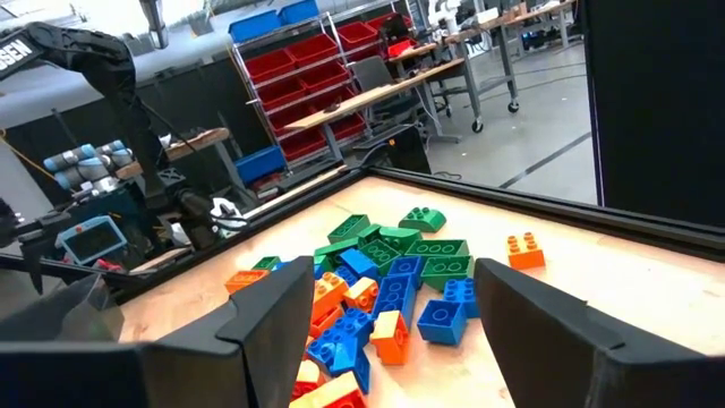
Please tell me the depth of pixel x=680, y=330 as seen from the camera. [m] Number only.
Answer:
0.25
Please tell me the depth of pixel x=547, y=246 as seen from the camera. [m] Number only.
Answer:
0.38
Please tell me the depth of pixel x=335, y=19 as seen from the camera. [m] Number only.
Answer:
4.96
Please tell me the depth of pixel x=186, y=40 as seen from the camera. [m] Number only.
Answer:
4.39
